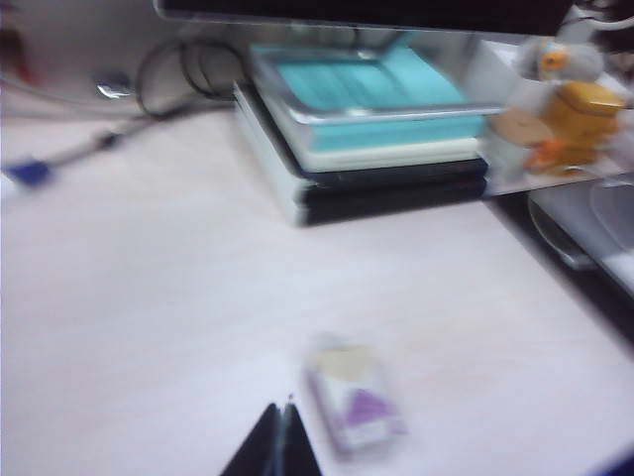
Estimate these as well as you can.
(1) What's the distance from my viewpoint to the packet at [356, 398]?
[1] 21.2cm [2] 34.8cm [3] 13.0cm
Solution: 2
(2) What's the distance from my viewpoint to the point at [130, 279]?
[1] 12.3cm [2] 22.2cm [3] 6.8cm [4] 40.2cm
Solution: 4
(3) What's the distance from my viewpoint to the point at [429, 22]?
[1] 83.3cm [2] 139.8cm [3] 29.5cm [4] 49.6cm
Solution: 4
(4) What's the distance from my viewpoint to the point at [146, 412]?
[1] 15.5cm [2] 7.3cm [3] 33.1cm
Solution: 3
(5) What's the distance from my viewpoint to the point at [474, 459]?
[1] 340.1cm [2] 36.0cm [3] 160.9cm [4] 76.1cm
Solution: 2
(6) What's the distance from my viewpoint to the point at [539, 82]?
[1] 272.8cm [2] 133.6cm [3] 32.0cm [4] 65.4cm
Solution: 4
